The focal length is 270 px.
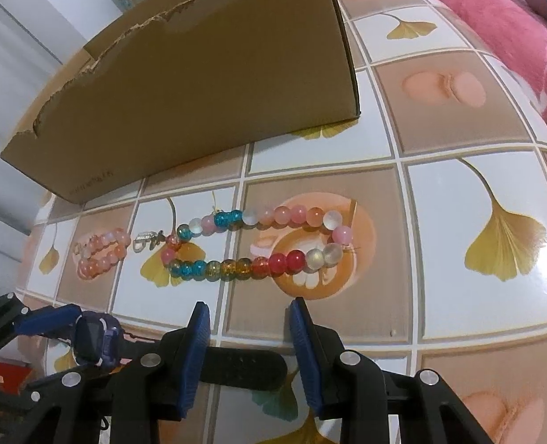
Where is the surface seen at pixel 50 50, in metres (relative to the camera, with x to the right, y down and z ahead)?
(-1.306, -1.110, 0.985)

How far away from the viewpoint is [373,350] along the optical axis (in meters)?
0.107

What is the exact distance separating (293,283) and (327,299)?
0.019m

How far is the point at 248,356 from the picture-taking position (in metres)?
0.120

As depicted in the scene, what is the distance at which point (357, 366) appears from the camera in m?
0.072

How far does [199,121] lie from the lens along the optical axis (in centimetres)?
16.8

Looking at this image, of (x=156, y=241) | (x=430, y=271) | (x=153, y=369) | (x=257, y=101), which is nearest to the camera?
(x=153, y=369)

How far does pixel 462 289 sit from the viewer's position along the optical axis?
0.334 feet

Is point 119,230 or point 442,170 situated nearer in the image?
point 442,170

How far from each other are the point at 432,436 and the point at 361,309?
7.6 cm

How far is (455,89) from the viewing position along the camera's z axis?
14.0 cm

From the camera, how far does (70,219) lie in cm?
24.6

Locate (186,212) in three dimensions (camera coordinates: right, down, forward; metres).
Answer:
(-0.060, -0.007, 0.182)

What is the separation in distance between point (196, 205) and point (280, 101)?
8.9cm

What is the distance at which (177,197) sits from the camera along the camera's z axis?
0.630 ft

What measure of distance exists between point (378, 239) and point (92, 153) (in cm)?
21.3

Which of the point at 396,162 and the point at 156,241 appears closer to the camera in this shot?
the point at 396,162

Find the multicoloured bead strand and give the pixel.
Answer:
(259,239)
